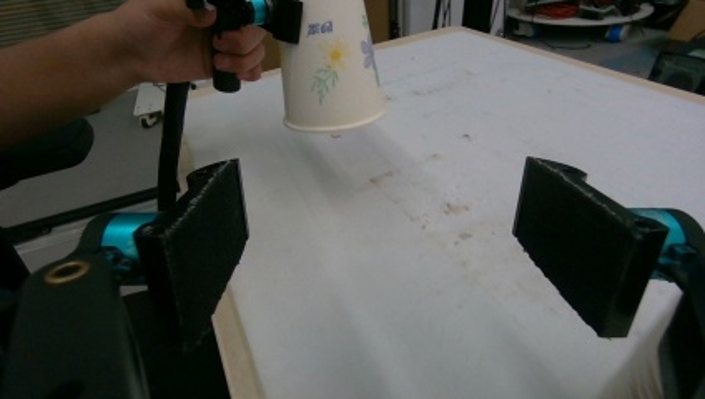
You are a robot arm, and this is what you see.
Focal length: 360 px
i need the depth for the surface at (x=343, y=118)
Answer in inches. About 9.1 inches
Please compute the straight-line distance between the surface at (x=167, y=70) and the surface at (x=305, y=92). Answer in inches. About 5.9 inches
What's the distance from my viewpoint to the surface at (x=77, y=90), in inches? About 11.7 inches
